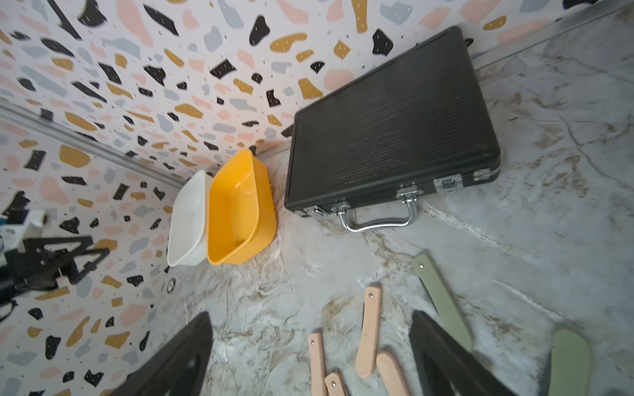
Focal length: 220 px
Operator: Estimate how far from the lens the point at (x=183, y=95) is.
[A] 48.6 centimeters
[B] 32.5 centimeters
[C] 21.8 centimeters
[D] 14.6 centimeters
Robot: A
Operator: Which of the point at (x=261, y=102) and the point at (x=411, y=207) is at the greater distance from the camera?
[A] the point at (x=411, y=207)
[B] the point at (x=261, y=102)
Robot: B
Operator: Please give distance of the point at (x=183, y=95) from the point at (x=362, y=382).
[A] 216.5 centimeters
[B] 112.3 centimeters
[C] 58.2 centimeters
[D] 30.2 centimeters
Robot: C
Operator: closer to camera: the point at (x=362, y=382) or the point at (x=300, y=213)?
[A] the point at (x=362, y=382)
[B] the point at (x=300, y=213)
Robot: A
